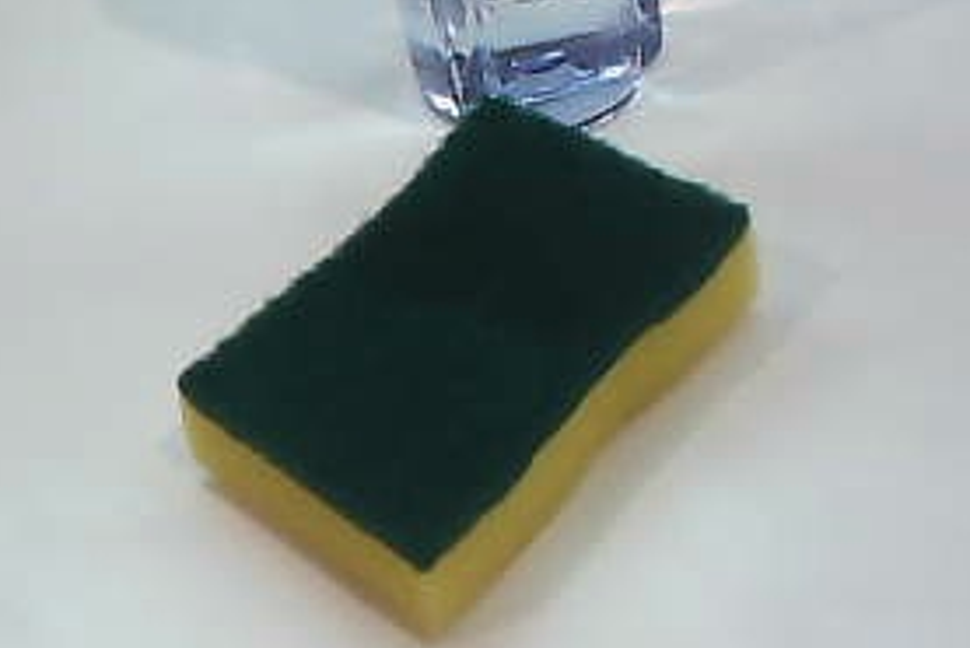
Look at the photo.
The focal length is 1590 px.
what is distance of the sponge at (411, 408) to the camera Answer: about 30.9 cm
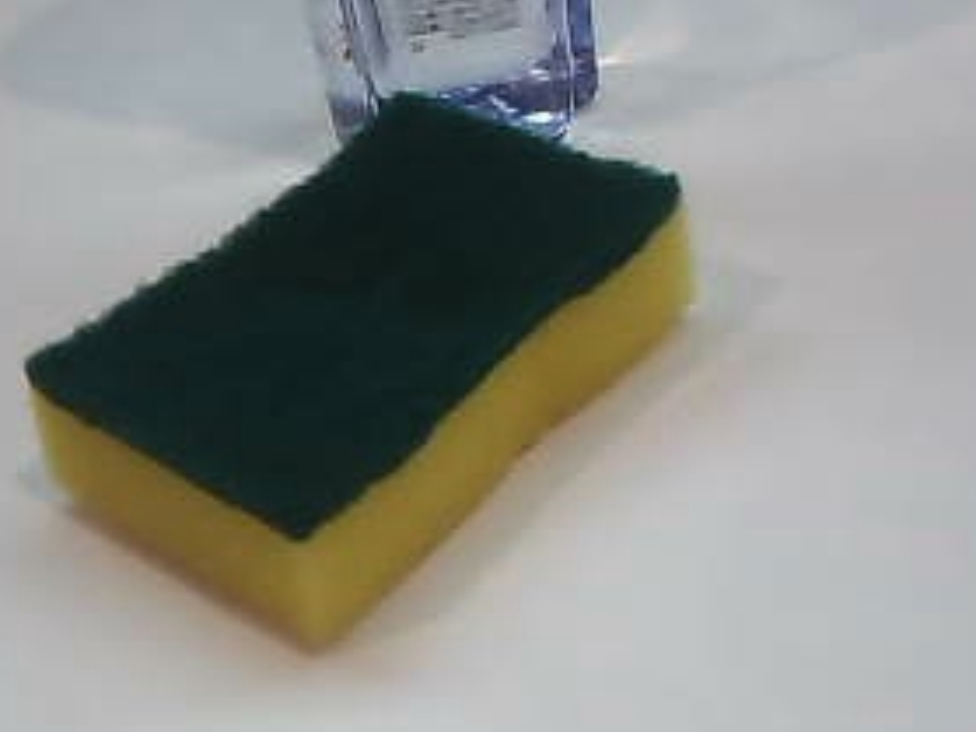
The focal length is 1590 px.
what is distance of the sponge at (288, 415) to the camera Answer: about 25.8 cm
